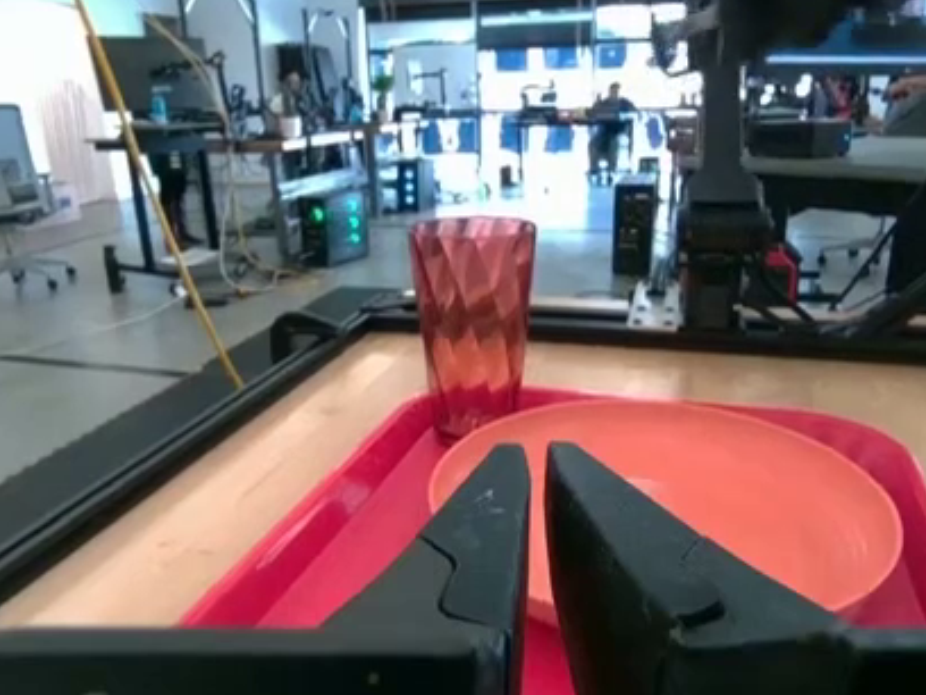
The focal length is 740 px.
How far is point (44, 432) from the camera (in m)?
2.435
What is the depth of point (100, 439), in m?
2.305
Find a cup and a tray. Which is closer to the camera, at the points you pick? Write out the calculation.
Cup: at (473, 253), depth ≈ 48.3 cm
Tray: at (346, 530), depth ≈ 43.8 cm
Compare the depths: 43.8 < 48.3
Answer: tray
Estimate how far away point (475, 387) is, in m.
0.525
